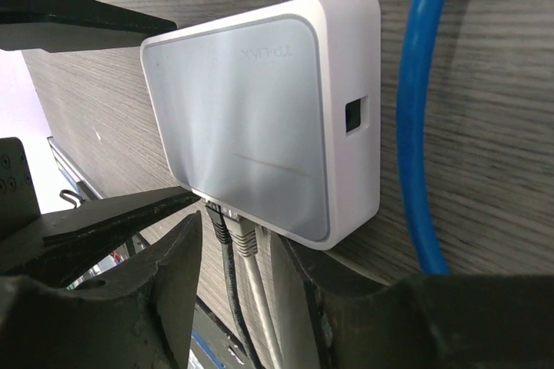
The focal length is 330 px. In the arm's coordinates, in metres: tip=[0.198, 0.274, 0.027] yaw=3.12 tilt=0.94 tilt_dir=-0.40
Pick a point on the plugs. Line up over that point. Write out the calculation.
Plugs: pixel (231, 227)
Going straight down, the gripper lands at: (239, 220)
Error right in the picture ≈ -0.007 m
Error up in the picture ≈ -0.010 m
Picture right, in the arm's axes = (cos(yaw), sin(yaw)) = (cos(3.12), sin(3.12)) = (-1.000, 0.022)
Picture up, in the arm's axes = (-sin(yaw), cos(yaw)) = (-0.022, -1.000)
Move = error right × picture right + error up × picture up = -0.007 × (-1.000, 0.022) + (-0.010) × (-0.022, -1.000) = (0.007, 0.010) m
Target = tip + move = (0.198, 0.274) + (0.007, 0.010) = (0.205, 0.284) m
Length of the move = √(0.007² + 0.010²) = 0.012 m
Lined up already (within 0.02 m)? 0.012 < 0.02, so yes
